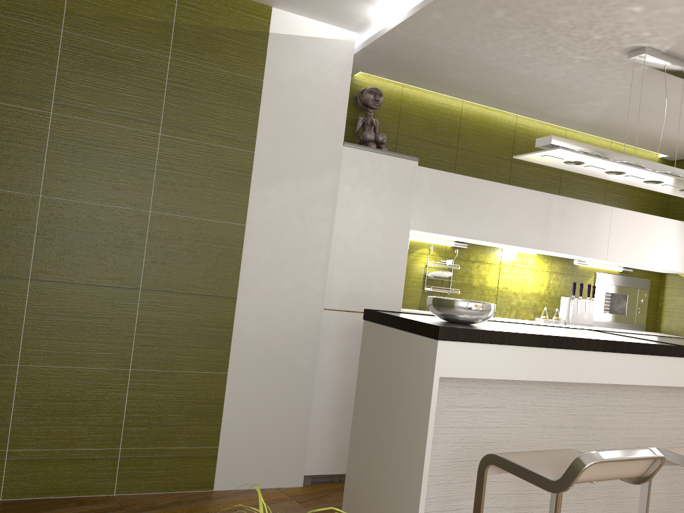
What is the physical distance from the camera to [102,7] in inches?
119

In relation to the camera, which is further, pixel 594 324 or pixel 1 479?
pixel 594 324

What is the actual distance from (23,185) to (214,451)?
67.5 inches

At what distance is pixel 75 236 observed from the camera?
2.99 m

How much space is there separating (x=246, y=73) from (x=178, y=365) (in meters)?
1.66

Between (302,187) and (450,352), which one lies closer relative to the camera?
(450,352)

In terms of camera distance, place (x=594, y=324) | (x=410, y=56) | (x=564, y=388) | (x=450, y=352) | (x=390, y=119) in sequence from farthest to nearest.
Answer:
(x=594, y=324), (x=390, y=119), (x=410, y=56), (x=564, y=388), (x=450, y=352)

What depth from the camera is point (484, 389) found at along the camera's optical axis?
8.67ft

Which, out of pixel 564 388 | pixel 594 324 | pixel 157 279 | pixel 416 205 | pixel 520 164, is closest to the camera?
pixel 564 388

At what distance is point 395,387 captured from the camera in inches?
100

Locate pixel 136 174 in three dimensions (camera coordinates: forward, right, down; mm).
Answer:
(3102, -1075, -432)

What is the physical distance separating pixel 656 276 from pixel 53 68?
5066mm

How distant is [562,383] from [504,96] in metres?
2.21

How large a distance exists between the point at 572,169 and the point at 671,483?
1.76 metres

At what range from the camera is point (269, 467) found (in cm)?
344

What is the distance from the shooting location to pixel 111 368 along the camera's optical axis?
3075 millimetres

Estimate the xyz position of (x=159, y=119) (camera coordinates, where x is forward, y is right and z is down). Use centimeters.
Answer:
(314, -97, -72)

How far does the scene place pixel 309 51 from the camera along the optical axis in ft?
11.4

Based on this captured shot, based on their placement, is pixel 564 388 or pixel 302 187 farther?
pixel 302 187

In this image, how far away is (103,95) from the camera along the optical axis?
3026mm

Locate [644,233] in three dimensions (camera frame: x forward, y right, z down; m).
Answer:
(4.84, 2.48, -0.19)

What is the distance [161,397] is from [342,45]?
2.28 meters

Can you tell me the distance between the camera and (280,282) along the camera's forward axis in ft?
11.3
